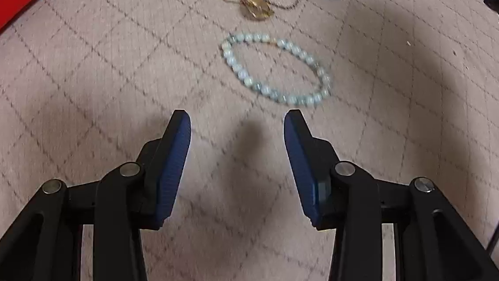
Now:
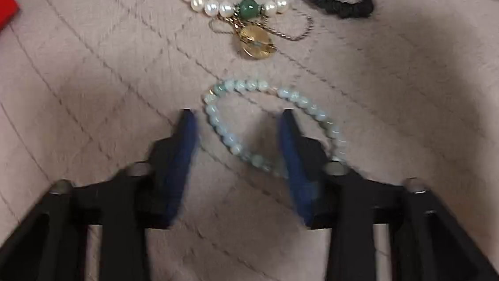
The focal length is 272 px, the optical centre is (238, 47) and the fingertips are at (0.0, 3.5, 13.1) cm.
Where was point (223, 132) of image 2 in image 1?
[239, 71]
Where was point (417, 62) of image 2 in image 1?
[386, 28]
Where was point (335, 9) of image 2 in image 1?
out of view
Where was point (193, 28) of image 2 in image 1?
out of view
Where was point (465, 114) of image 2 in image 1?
[430, 70]
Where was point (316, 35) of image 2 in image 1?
[302, 6]
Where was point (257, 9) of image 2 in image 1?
out of view
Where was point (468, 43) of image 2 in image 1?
[431, 18]
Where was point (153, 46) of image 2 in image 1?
[178, 11]
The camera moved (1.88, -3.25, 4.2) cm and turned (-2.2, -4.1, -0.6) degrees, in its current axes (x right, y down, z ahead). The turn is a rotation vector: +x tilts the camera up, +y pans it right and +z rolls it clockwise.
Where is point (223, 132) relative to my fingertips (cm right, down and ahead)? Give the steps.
In image 1: (239, 71)
Lens distortion: small
Corrected for the turn = (239, 71) rotated by (2.2, 4.1, 0.6) degrees = (258, 61)
Parallax in y = 61 − 132 = -71 px
Pixels from centre = 61 − 47 = 14 px
Depth = (focal length × move down − pixels from centre × move ahead) / parallax = (272 × (-3.25) − 14 × 4.2) / (-71) = (-884 − 58.8) / (-71) = -942.8 / (-71) = 13.3 cm
Right of the camera = (x − centre x) × depth / focal length = (223 − 238) × 13.3 / 272 = -0.7 cm
Down from the camera = (y − centre y) × depth / focal length = (132 − 47) × 13.3 / 272 = 4.2 cm
Offset = (right, down, depth) − fingertips = (-0.7, 4.2, 13.3) − (0.0, 3.5, 13.1) = (-0.7, 0.7, 0.2) cm
Between the fingers? yes
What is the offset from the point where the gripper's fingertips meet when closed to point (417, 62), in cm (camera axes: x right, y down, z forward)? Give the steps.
In image 1: (386, 28)
Lens distortion: too large to triangulate
Estimated depth ≈ 15.7 cm
Right of the camera ≈ 12.4 cm
Down from the camera ≈ 1.0 cm
Offset = (right, down, depth) − fingertips = (12.4, 1.0, 15.7) − (0.0, 3.5, 13.1) = (12.4, -2.5, 2.6) cm
Between the fingers? no
